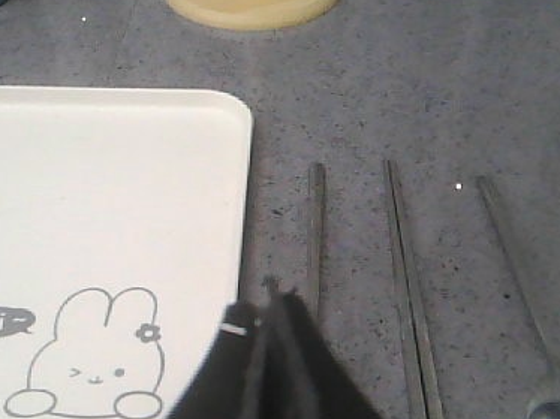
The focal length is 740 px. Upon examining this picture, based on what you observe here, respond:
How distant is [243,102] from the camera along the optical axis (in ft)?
1.60

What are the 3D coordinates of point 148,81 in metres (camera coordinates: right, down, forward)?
(-0.091, -0.089, 0.506)

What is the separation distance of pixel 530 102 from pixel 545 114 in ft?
0.05

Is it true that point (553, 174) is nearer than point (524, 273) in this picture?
No

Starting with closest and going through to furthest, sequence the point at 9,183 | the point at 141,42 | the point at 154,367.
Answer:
the point at 154,367 < the point at 9,183 < the point at 141,42

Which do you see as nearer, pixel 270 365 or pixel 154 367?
pixel 270 365

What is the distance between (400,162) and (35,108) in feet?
0.78

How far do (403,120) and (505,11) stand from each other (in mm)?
174

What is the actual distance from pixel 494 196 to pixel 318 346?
34.0cm

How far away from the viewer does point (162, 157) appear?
1.449ft

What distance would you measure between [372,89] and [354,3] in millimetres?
124

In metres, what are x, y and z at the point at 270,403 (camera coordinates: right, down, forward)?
(-0.001, 0.023, 0.092)

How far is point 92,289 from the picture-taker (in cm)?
36.8

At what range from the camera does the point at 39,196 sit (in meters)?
0.42

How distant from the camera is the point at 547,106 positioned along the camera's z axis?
48.2 cm

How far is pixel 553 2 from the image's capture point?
0.59 metres

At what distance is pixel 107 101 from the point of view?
478mm

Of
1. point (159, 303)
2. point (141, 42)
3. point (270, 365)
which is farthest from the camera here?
point (141, 42)

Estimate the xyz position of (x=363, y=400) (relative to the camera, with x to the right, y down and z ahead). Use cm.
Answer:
(0.9, 2.2, 8.6)

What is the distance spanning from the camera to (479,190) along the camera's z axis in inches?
16.64

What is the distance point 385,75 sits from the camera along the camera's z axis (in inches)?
20.13

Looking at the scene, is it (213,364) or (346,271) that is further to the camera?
(346,271)
